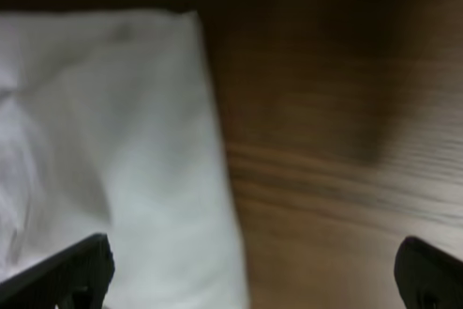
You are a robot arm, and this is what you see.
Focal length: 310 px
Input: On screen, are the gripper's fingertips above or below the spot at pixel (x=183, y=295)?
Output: The gripper's fingertips appear above the spot at pixel (x=183, y=295) in the photo.
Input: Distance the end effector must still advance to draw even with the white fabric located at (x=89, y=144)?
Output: Around 7.3 cm forward.
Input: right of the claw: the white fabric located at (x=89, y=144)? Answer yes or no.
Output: No
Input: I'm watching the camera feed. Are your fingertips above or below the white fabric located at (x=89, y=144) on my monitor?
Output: In the image, the fingertips are below the white fabric located at (x=89, y=144).
